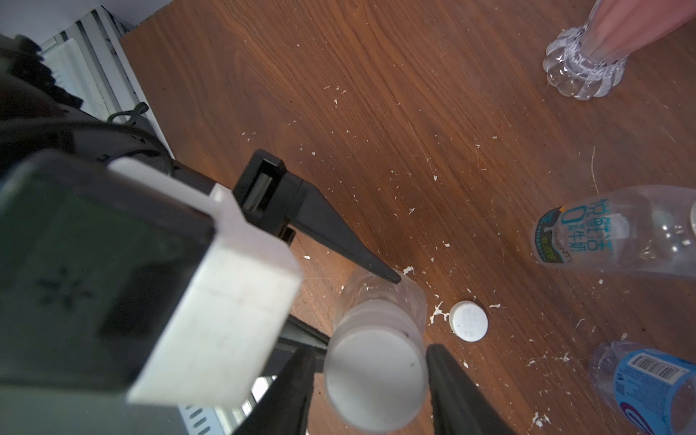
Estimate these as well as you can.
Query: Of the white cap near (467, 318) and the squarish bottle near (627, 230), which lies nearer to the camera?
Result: the squarish bottle
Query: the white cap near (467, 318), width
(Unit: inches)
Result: 1.7 inches
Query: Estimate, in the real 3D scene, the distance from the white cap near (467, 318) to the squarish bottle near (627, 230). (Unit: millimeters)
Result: 158 millimeters
